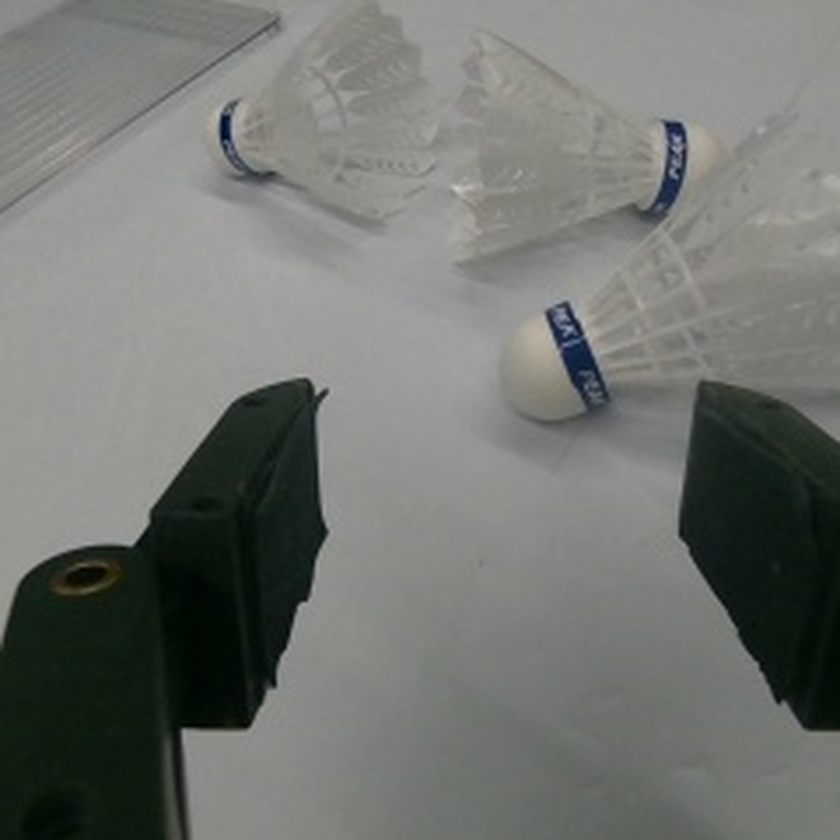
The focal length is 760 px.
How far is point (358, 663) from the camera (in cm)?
15.5
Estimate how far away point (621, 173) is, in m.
0.21
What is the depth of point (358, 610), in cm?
16.2
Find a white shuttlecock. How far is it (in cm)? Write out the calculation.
Pixel: (334, 131)
Edges: (284, 63), (403, 206)
Span in pixels = √((403 - 284)² + (206 - 63)²) = 186 px
Actual span ≈ 5.8 cm
Depth = focal length · actual span / span in pixels = 760 · 5.8 / 186 = 23.7 cm
